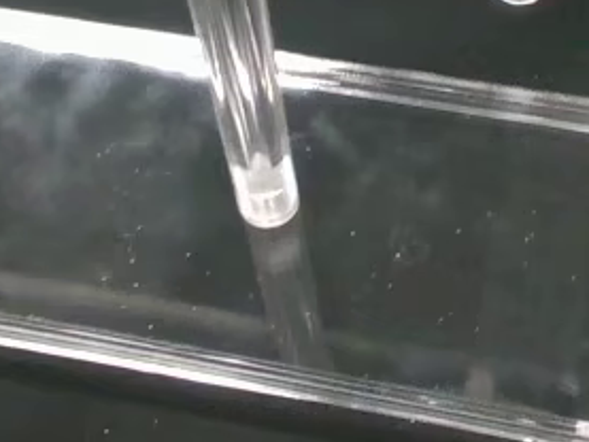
Q: How far is pixel (37,126) away from pixel (515,124) in centimeters? A rough figure will do. Leave out the unit.
A: 13
Q: Please estimate how far pixel (383,96) lies from pixel (39,26). Answer in centimeters. A rough figure will do. Leave out the unit.
A: 10
Q: If I'm looking through this camera, how far away is pixel (394,281) in centimeters? A rough figure will do. Leave out the unit.
A: 33
Q: In this picture, how far from the camera is pixel (451,162) in centimeters? A rough figure will do. Leave out the unit.
A: 35
Q: How far apart are pixel (451,162) and pixel (545,379) in real space, point to point in centimeters? A rough figure will do. Leave out the unit.
A: 7
